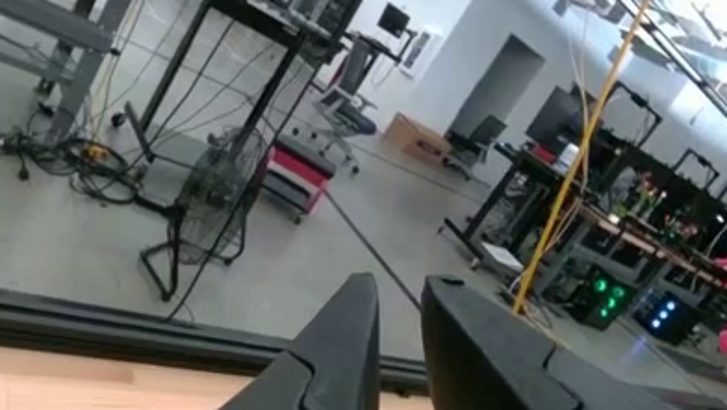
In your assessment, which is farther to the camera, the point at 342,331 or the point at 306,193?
the point at 306,193

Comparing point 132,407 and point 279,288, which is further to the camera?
point 279,288

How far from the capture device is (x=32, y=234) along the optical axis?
1.78m

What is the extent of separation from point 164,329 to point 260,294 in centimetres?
192.5

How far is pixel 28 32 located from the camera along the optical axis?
7.752 ft

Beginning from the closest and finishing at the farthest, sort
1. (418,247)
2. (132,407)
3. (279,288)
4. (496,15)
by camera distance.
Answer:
(132,407) < (279,288) < (418,247) < (496,15)

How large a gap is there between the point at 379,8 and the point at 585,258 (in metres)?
2.40

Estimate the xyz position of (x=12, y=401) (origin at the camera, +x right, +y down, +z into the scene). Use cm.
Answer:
(-18.2, 10.2, 30.4)

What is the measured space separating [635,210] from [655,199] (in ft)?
0.57

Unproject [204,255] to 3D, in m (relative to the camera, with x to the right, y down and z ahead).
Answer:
(-0.549, 0.172, 2.063)

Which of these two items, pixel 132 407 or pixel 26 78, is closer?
pixel 132 407

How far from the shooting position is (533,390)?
6.6 cm

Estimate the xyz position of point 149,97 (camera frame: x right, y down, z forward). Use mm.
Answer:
(-1048, -527, 2879)

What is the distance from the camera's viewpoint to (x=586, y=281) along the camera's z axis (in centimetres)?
435.8

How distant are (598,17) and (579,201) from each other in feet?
4.92

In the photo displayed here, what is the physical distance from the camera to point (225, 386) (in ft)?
1.36

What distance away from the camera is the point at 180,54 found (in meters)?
2.69

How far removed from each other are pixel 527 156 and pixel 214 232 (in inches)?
101.34

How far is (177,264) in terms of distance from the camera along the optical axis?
1964 millimetres

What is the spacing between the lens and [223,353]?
423mm

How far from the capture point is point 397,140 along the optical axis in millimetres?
4756

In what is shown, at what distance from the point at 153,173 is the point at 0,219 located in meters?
0.81

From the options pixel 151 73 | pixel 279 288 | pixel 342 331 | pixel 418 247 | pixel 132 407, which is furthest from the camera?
pixel 418 247
